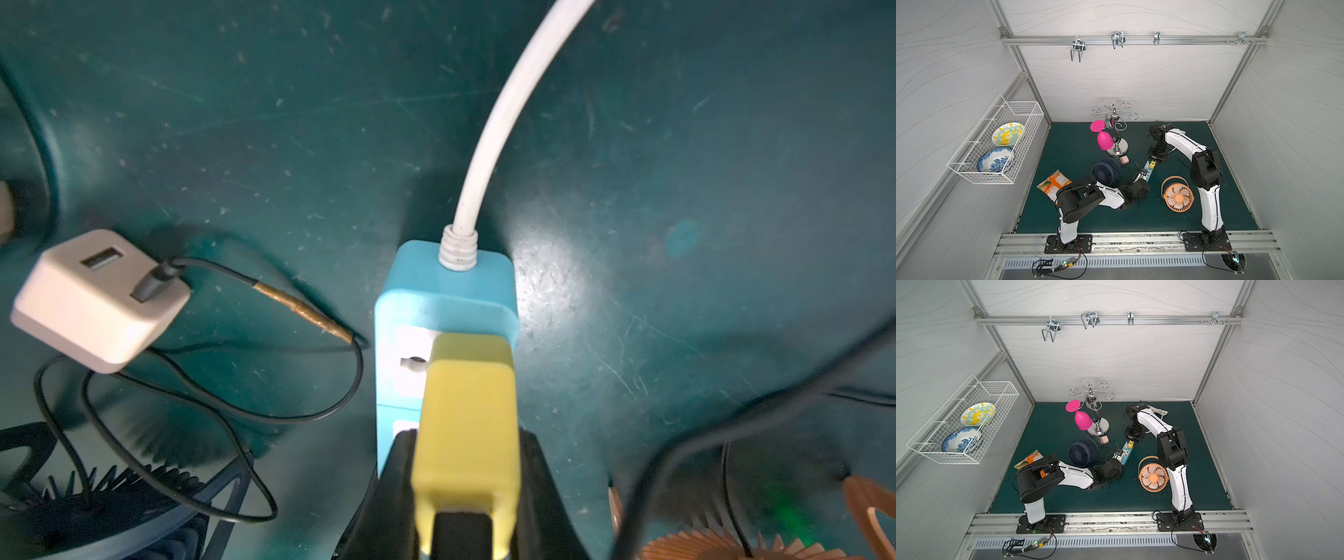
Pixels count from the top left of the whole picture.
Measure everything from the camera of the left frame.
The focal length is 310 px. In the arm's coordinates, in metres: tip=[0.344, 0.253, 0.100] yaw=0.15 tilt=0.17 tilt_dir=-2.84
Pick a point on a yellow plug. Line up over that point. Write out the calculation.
Yellow plug: at (466, 426)
Spot straight below the gripper: (453, 455)
Offset right in the picture ≈ 0.004 m
Offset up in the picture ≈ 0.018 m
Picture right, in the arm's axes = (cos(yaw), sin(yaw)) = (cos(0.15), sin(0.15)) = (0.989, 0.149)
Picture up, in the arm's axes = (-sin(yaw), cos(yaw)) = (-0.149, 0.989)
Move = offset right * picture right + offset up * picture up = 0.004 * (0.989, 0.149) + 0.018 * (-0.149, 0.989) = (0.001, 0.018) m
New position = tip + move = (0.344, 0.253) + (0.001, 0.018) = (0.345, 0.271) m
Length of the move = sqrt(0.001^2 + 0.018^2) = 0.018 m
Lined up before the move (within 0.02 m)? 0.018 < 0.02, so yes
